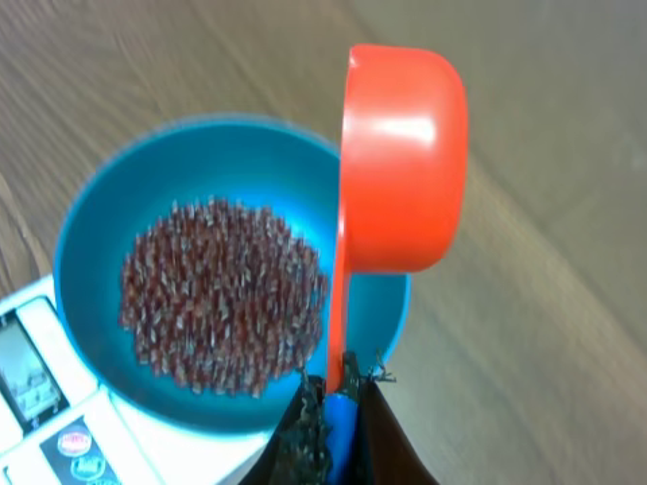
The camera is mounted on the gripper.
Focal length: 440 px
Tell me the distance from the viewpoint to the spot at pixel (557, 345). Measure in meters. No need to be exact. Looks like 0.36 meters.
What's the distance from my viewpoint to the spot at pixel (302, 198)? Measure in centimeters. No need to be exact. The camera is 28 centimeters from the spot at pixel (302, 198).
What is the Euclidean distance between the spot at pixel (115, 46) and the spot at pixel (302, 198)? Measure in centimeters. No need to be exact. About 24 centimeters, straight-line.
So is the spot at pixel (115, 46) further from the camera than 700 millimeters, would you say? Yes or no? No
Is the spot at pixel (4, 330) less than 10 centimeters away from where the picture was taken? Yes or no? No
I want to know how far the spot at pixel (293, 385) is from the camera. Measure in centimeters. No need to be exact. Roughly 25 centimeters.
